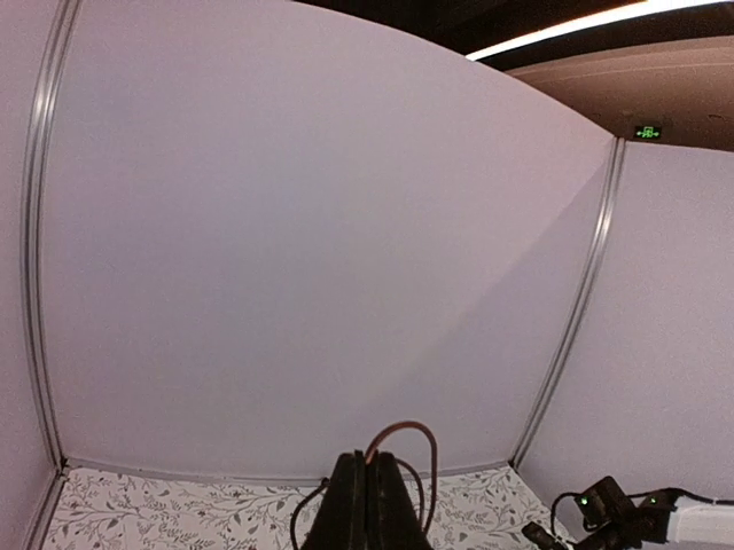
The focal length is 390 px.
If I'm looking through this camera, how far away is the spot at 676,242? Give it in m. About 0.665 m
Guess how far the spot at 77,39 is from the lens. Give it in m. About 0.446 m
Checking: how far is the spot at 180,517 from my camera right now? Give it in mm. About 589 mm
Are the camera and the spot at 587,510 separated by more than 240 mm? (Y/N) Y
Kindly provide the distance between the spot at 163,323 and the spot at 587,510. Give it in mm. About 771 mm
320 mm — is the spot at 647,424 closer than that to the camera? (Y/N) N
